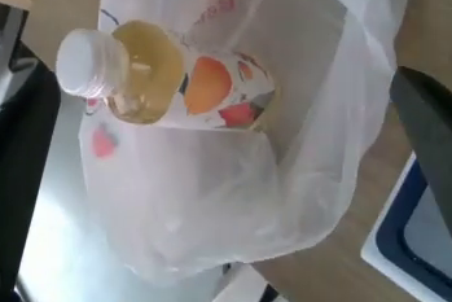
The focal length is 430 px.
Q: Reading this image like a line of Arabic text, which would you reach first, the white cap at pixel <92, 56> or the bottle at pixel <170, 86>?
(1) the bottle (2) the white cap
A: (1) the bottle
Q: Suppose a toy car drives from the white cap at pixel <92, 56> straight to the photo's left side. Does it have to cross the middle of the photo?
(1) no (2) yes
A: (1) no
